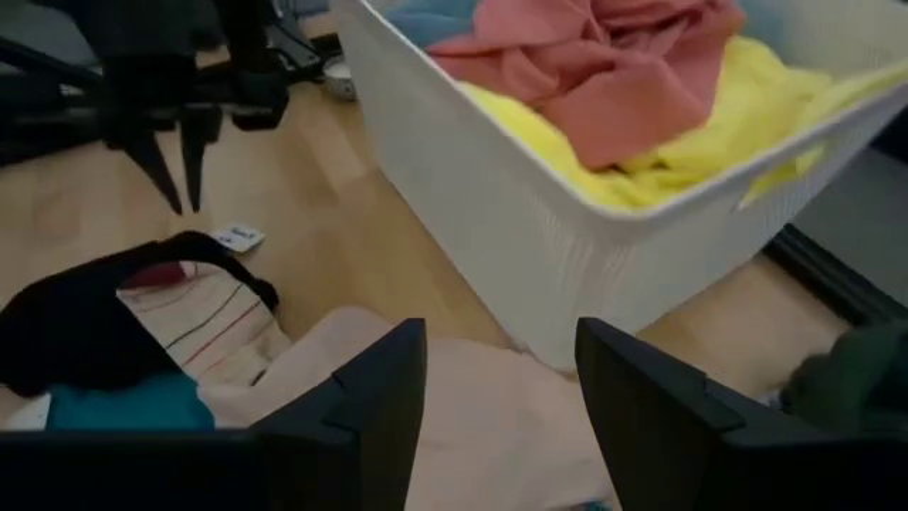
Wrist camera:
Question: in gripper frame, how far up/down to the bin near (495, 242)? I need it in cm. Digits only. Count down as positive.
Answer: 4.5

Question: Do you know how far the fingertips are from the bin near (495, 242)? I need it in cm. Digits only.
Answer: 20.8

